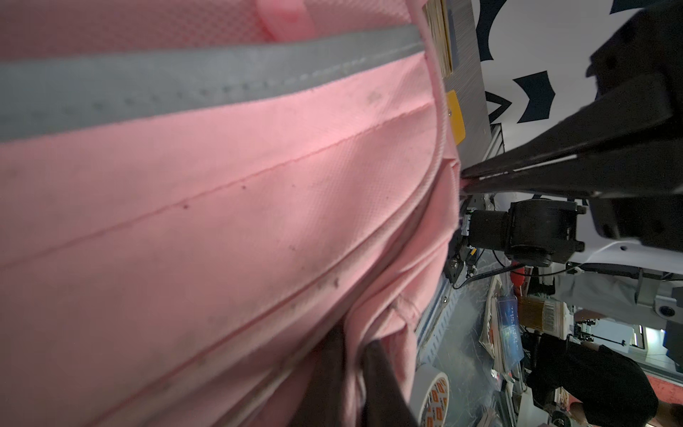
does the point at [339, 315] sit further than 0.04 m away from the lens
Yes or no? yes
